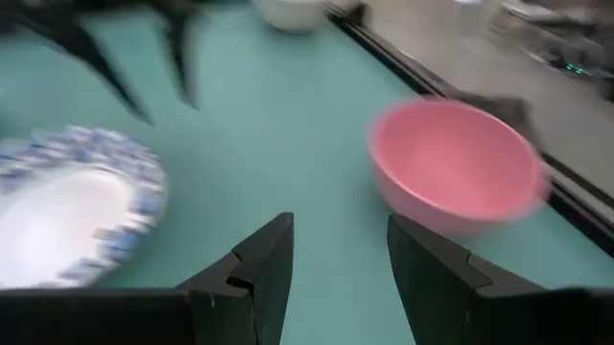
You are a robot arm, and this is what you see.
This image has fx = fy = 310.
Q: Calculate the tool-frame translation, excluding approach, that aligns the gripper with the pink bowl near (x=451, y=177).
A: Right: 139 mm, down: 65 mm
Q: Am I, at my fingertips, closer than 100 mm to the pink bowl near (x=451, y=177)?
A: No
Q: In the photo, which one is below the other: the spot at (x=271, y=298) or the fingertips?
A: The spot at (x=271, y=298)
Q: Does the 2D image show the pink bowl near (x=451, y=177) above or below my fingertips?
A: Above
